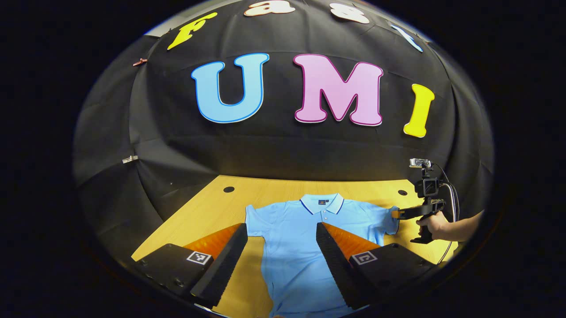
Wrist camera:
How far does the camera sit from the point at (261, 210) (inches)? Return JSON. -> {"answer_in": 18.0}
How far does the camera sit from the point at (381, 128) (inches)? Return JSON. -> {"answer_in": 17.9}
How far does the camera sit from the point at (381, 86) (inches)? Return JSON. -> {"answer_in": 14.5}
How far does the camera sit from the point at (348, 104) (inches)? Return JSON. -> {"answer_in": 16.7}
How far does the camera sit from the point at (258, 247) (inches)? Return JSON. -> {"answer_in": 11.9}
